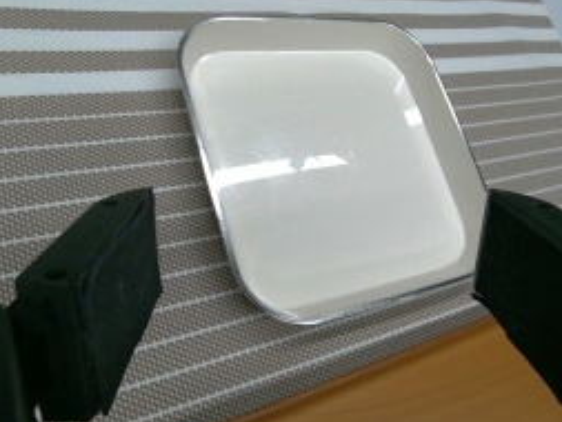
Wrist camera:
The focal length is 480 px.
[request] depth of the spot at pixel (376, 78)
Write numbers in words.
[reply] Twenty-eight centimetres
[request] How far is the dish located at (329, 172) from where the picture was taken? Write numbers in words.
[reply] Twenty-five centimetres
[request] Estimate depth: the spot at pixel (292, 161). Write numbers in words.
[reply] Twenty-four centimetres
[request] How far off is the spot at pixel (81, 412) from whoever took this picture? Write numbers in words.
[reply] Eight centimetres
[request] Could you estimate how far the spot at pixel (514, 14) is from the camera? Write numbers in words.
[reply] Thirty-six centimetres
